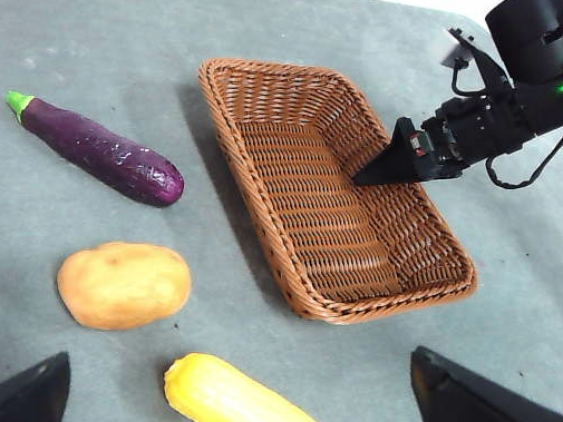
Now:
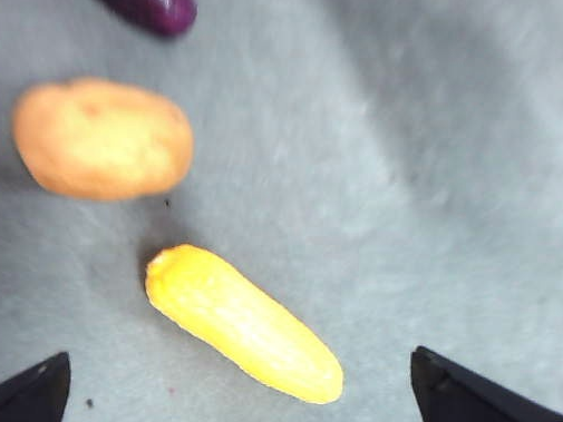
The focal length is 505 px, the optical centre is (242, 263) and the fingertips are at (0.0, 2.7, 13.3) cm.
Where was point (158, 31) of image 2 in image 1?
[158, 203]
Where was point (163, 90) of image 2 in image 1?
[165, 243]
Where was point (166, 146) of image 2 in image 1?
[169, 280]
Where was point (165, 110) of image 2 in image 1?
[166, 255]
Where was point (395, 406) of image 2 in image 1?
out of view
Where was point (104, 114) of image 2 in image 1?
[122, 263]
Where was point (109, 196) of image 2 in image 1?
[130, 324]
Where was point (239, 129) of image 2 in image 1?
[227, 263]
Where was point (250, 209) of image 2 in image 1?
[243, 323]
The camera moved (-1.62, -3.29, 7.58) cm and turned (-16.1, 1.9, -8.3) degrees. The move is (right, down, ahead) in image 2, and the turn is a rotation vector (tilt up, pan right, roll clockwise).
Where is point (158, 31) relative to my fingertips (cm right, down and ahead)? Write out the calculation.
Match in image 1: (158, 203)
Lens distortion: small
With the camera's turn undone = (158, 203) rotated by (16.1, -1.9, 8.3) degrees = (154, 35)
Parallax in x = 154 - 158 = -4 px, too small to triangulate
Depth by eye ≈ 32.3 cm
Right of the camera = (x - centre x) · depth / focal length = (158 - 242) · 32.3 / 505 = -5.4 cm
Down from the camera = (y - centre y) · depth / focal length = (31 - 263) · 32.3 / 505 = -14.8 cm
From the fingertips = (right, down, depth) - fingertips = (-5.4, -14.8, 32.3) - (0.0, 2.7, 13.3) = (-5.4, -17.5, 19.0) cm
Would the fingertips close on that exact spot? no
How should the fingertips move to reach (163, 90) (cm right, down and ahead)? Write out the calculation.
Match in image 1: (165, 243)
Lens distortion: small
With the camera's turn undone = (165, 243) rotated by (16.1, -1.9, 8.3) degrees = (158, 82)
Parallax in y = 82 - 90 = -8 px, too small to triangulate
Depth by eye ≈ 33.1 cm
Right of the camera = (x - centre x) · depth / focal length = (163 - 242) · 33.1 / 505 = -5.2 cm
Down from the camera = (y - centre y) · depth / focal length = (90 - 263) · 33.1 / 505 = -11.3 cm
From the fingertips = (right, down, depth) - fingertips = (-5.2, -11.3, 33.1) - (0.0, 2.7, 13.3) = (-5.2, -14.0, 19.8) cm
Would the fingertips close on that exact spot? no
